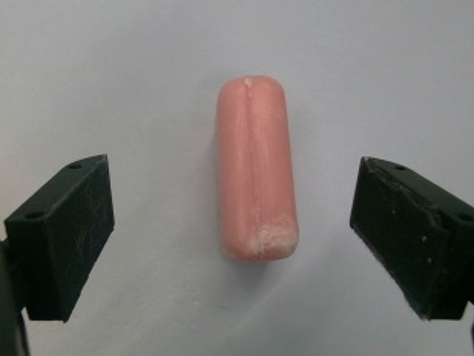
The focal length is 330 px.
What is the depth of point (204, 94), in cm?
19.6
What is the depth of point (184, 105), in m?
0.194
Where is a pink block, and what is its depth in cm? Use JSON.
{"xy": [255, 171], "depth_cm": 13.0}
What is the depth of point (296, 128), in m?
0.192
